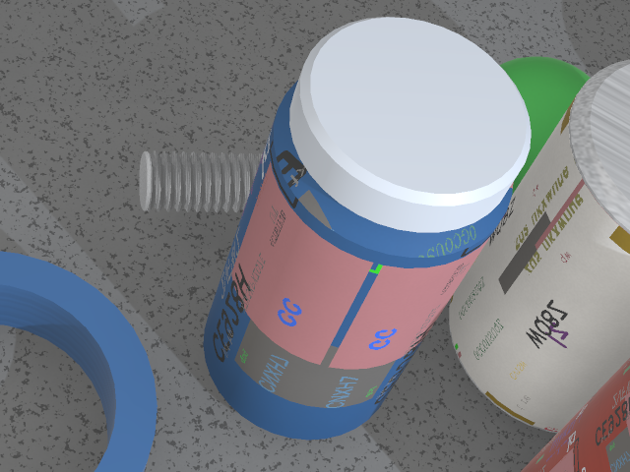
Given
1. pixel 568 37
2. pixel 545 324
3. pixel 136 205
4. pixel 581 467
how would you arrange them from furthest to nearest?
pixel 568 37 → pixel 136 205 → pixel 545 324 → pixel 581 467

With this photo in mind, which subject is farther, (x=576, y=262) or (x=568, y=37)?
(x=568, y=37)

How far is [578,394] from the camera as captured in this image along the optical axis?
37.4 centimetres

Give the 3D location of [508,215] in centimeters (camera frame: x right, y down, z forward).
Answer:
(5.9, -0.6, 36.9)

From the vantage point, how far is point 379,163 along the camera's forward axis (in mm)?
274

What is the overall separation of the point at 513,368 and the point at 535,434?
0.03m

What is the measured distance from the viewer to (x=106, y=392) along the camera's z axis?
0.36 meters

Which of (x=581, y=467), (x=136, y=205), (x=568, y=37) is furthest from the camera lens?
(x=568, y=37)

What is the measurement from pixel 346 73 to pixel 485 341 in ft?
0.43

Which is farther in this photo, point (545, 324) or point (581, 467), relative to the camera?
point (545, 324)

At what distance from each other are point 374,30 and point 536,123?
0.12 metres

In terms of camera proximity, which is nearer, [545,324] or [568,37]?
[545,324]

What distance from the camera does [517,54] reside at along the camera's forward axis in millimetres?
497

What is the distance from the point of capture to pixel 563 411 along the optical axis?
1.259 ft

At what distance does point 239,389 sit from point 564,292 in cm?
10.0

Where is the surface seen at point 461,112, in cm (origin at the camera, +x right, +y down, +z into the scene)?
(3.5, -2.9, 28.9)

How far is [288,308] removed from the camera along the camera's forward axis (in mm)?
317

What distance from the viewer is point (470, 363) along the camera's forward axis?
1.302ft

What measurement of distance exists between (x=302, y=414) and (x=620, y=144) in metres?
0.12

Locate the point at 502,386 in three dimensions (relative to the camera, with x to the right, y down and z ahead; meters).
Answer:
(0.060, 0.048, 0.388)

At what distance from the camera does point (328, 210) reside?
286 millimetres

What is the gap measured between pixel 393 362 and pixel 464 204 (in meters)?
0.08

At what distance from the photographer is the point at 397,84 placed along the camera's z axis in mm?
289
